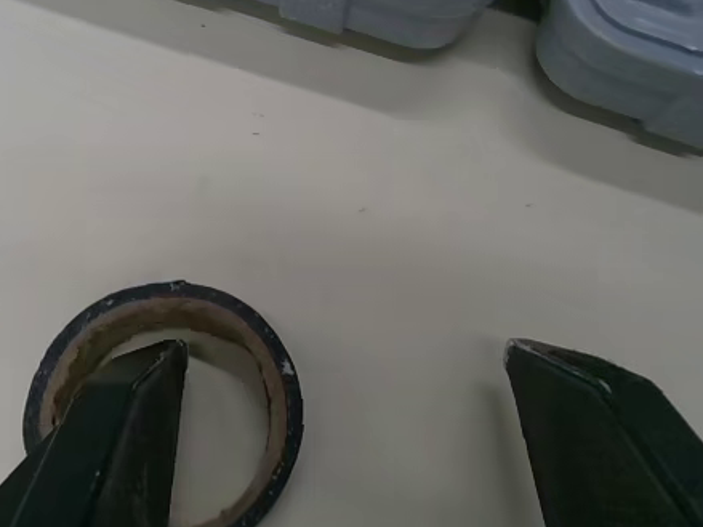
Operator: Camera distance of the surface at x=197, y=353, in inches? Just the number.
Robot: 4.1
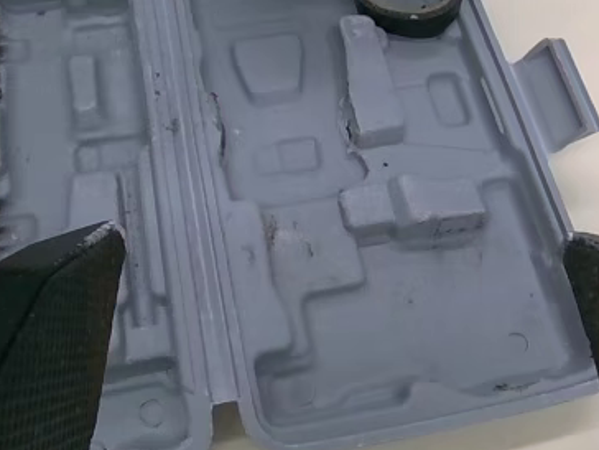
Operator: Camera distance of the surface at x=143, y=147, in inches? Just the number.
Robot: 9.0
